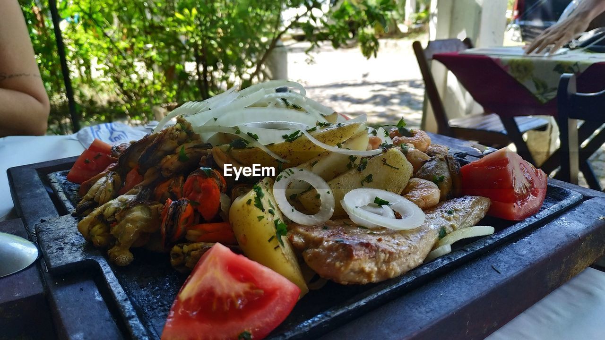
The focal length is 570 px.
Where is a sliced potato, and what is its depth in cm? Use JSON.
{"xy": [296, 147], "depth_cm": 38.8}
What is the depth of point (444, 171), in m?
0.416
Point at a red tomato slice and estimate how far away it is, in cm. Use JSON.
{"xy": [229, 299], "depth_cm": 29.0}
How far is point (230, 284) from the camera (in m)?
0.292
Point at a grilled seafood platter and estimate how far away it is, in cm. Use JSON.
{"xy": [280, 192], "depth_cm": 35.8}
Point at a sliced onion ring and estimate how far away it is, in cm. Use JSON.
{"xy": [380, 220], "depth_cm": 34.0}
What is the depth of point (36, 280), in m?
0.337
